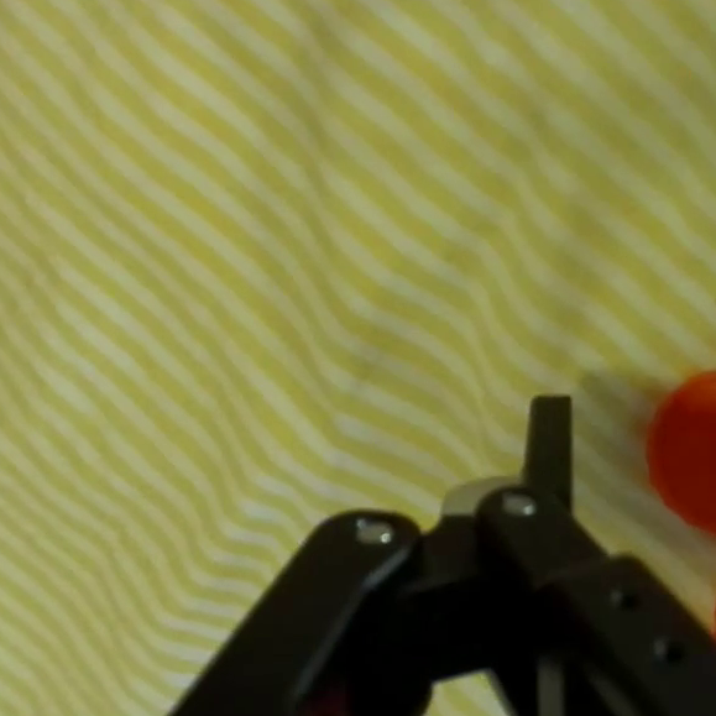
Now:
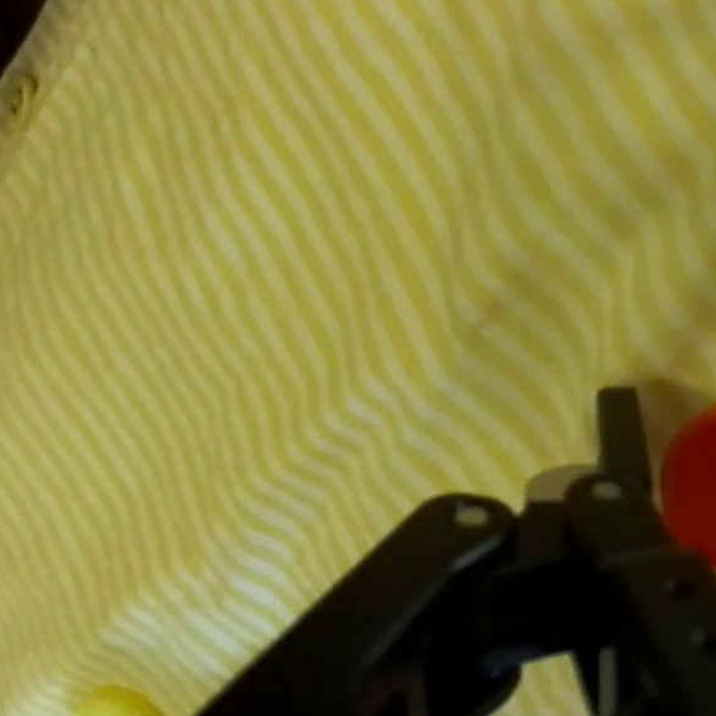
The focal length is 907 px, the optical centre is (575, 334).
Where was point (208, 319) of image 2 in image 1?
[71, 476]
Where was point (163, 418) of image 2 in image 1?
[47, 594]
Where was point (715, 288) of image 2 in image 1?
[567, 289]
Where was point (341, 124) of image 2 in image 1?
[164, 242]
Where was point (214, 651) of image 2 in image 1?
out of view
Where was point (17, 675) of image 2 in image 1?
out of view
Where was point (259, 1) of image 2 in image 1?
[46, 149]
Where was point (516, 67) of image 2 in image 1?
[322, 143]
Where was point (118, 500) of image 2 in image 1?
[16, 699]
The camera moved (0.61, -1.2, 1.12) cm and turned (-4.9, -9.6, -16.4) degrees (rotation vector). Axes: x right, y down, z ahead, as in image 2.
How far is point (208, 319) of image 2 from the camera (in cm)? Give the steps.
Same point in image 1: (71, 476)
Lens distortion: small
With the camera's turn undone = (71, 476) rotated by (4.9, 9.6, 16.4) degrees = (247, 275)
Shift in y = 275 - 319 = -44 px
Pixels from centre = 275 - 334 = -59 px
Depth = (focal length · move down - pixels from centre · move ahead) / shift = (907 · (-1.2) - (-59) · 1.12) / (-44) = (-1088.4 - (-66.08)) / (-44) = -1022.32 / (-44) = 23.2 cm
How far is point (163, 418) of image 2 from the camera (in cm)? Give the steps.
Same point in image 1: (47, 594)
Lens distortion: small
With the camera's turn undone = (47, 594) rotated by (4.9, 9.6, 16.4) degrees = (203, 372)
Shift in y = 372 - 418 = -46 px
Pixels from centre = 372 - 334 = 38 px
Depth = (focal length · move down - pixels from centre · move ahead) / shift = (907 · (-1.2) - 38 · 1.12) / (-46) = (-1088.4 - 42.56) / (-46) = -1130.96 / (-46) = 24.6 cm
